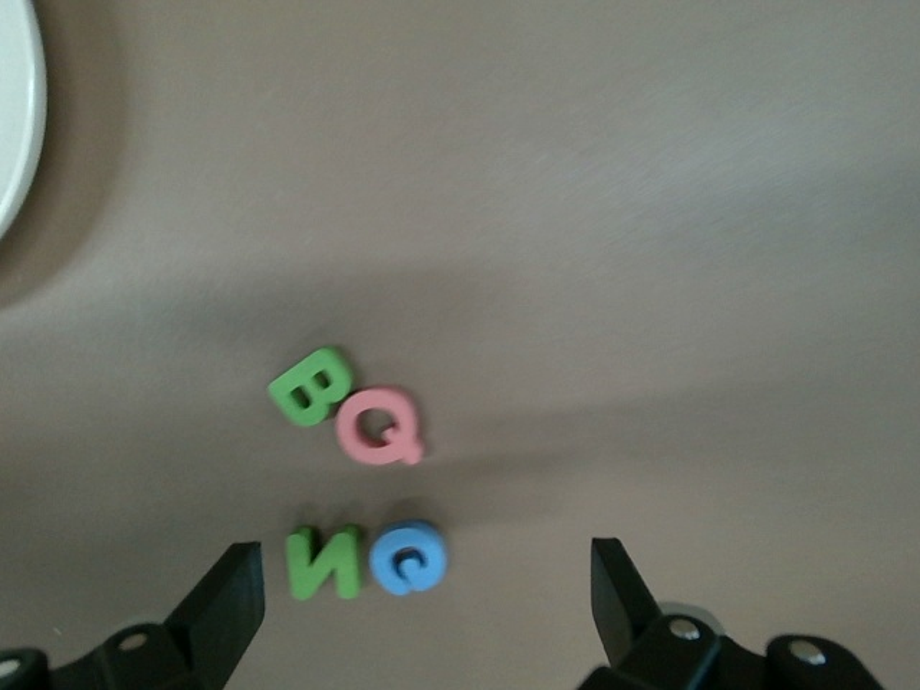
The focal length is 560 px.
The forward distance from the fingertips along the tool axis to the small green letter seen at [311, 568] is 0.07 meters.
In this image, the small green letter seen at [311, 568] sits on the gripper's left.
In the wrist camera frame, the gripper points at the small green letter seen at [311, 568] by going down.
